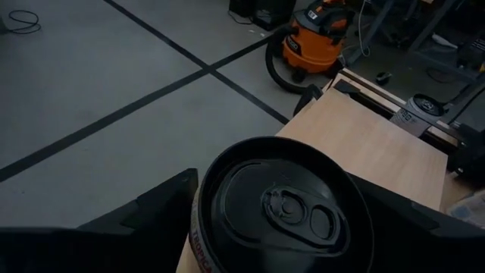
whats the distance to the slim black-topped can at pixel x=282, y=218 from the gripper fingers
34 mm
